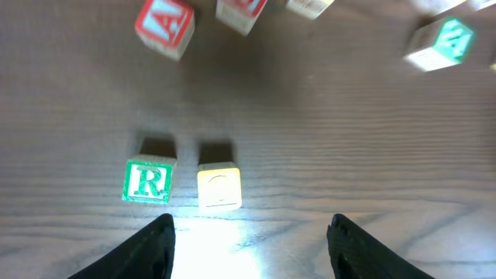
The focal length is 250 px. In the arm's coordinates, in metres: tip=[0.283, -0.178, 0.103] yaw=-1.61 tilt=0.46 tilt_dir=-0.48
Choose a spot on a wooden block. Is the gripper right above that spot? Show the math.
Wooden block: at (219, 175)
Going straight down, the gripper lands at: (223, 182)
Offset right in the picture ≈ -0.002 m
Offset up in the picture ≈ 0.005 m
Picture right, in the arm's axes = (cos(yaw), sin(yaw)) = (cos(-1.61), sin(-1.61)) = (-0.039, -0.999)
Picture up, in the arm's axes = (-sin(yaw), cos(yaw)) = (0.999, -0.039)
Move = offset right × picture right + offset up × picture up = -0.002 × (-0.039, -0.999) + 0.005 × (0.999, -0.039) = (0.005, 0.002) m
Target = tip + move = (0.283, -0.178) + (0.005, 0.002) = (0.288, -0.176) m
Distance to move = √(0.005² + 0.002²) = 0.005 m
Lined up (within 0.02 m)? 0.005 < 0.02, so yes
